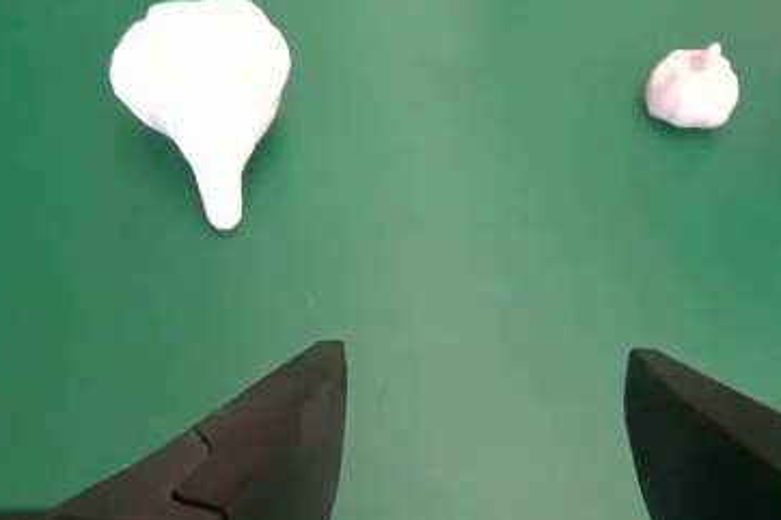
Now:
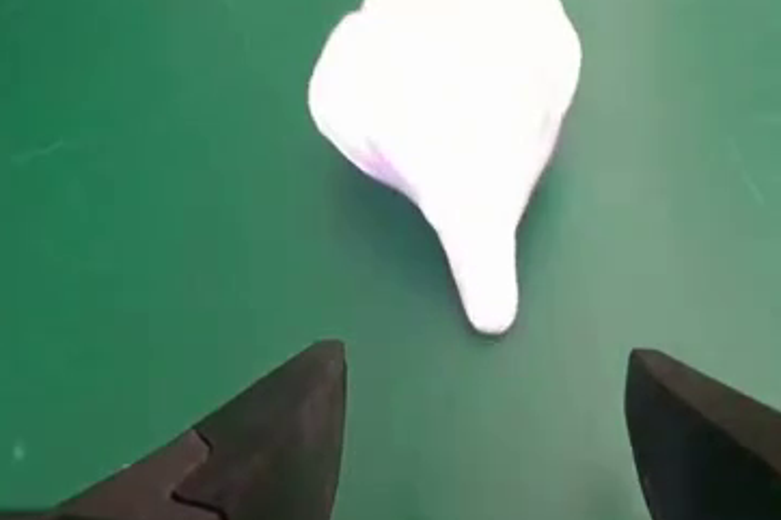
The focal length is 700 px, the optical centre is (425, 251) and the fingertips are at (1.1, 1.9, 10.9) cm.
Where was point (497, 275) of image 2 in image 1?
[229, 192]
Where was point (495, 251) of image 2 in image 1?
[228, 177]
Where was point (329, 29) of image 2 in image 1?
[125, 26]
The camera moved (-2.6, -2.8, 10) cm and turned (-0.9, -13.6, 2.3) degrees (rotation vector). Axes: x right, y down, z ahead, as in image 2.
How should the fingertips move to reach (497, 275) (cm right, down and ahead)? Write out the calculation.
In image 1: (229, 192)
Lens distortion: small
Without the rotation = (229, 192) rotated by (0.9, 13.6, -2.3) degrees = (398, 188)
Shift in x = 398 - 497 = -99 px
Pixels from centre = 398 - 425 = -27 px
Depth = (focal length * move right - pixels from centre * move ahead) / shift = (700 * (-2.6) - (-27) * 10) / (-99) = (-1820 - (-270)) / (-99) = -1550 / (-99) = 15.7 cm
Right of the camera = (x - centre x) * depth / focal length = (497 - 425) * 15.7 / 700 = 1.6 cm
Down from the camera = (y - centre y) * depth / focal length = (275 - 251) * 15.7 / 700 = 0.5 cm
Offset = (right, down, depth) - fingertips = (1.6, 0.5, 15.7) - (1.1, 1.9, 10.9) = (0.5, -1.4, 4.8) cm
Between the fingers? no
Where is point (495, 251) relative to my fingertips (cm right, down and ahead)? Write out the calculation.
In image 1: (228, 177)
Lens distortion: small
Without the rotation = (228, 177) rotated by (0.9, 13.6, -2.3) degrees = (396, 173)
Shift in x = 396 - 495 = -99 px
Pixels from centre = 396 - 425 = -29 px
Depth = (focal length * move right - pixels from centre * move ahead) / shift = (700 * (-2.6) - (-29) * 10) / (-99) = (-1820 - (-290)) / (-99) = -1530 / (-99) = 15.5 cm
Right of the camera = (x - centre x) * depth / focal length = (495 - 425) * 15.5 / 700 = 1.6 cm
Down from the camera = (y - centre y) * depth / focal length = (251 - 251) * 15.5 / 700 = 0.0 cm
Offset = (right, down, depth) - fingertips = (1.6, 0.0, 15.5) - (1.1, 1.9, 10.9) = (0.5, -1.9, 4.6) cm
Between the fingers? no
